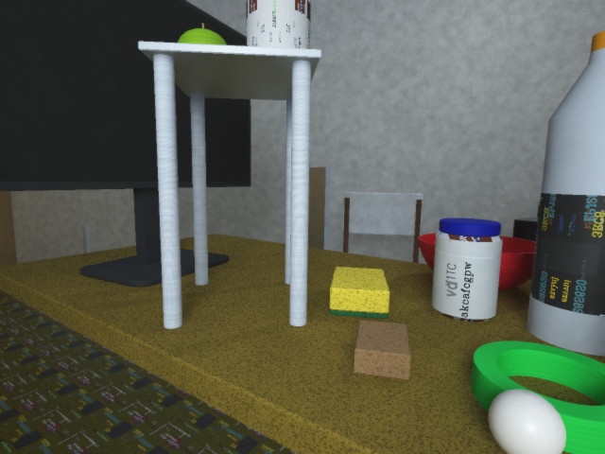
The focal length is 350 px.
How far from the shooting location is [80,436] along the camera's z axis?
4.107 ft

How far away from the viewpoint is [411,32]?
8.235ft

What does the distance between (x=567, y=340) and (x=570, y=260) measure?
81 mm

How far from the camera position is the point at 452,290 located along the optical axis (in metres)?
0.42

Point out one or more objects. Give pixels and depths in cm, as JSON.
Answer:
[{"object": "monitor", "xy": [108, 113], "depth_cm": 54.1}, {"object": "sponge", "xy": [359, 293], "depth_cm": 42.7}, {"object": "jar", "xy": [467, 269], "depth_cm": 40.9}]

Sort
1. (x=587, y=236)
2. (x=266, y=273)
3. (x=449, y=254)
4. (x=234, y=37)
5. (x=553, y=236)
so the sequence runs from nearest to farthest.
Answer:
(x=587, y=236) < (x=553, y=236) < (x=449, y=254) < (x=266, y=273) < (x=234, y=37)

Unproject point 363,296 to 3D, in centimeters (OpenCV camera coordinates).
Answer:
(7.4, 8.4, 42.6)

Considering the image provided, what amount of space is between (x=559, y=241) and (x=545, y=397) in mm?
183

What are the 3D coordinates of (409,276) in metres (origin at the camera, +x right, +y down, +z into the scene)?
(0.188, 0.087, 0.617)

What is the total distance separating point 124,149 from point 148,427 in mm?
1165

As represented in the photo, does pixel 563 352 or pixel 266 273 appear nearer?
pixel 563 352

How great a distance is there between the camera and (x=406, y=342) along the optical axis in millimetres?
315

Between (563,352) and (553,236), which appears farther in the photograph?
(553,236)

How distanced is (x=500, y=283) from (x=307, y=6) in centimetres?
44.0

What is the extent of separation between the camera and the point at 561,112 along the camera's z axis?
1.157ft

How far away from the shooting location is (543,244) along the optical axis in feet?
1.23

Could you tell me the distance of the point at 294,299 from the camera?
39.8 cm

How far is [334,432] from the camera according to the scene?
23.4cm
